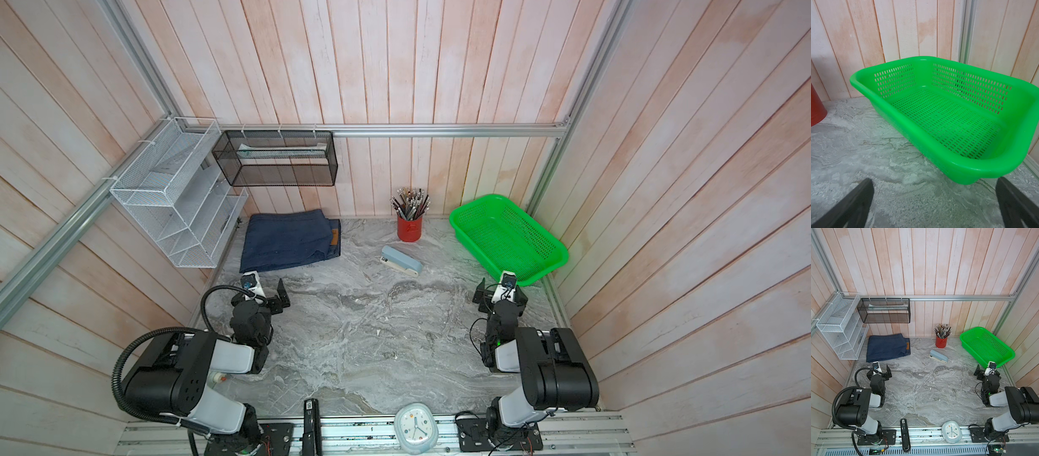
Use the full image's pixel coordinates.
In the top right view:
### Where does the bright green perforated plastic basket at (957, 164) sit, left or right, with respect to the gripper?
I'm going with right.

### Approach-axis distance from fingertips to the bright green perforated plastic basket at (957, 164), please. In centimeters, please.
Roughly 2.8 centimeters ahead of the tips.

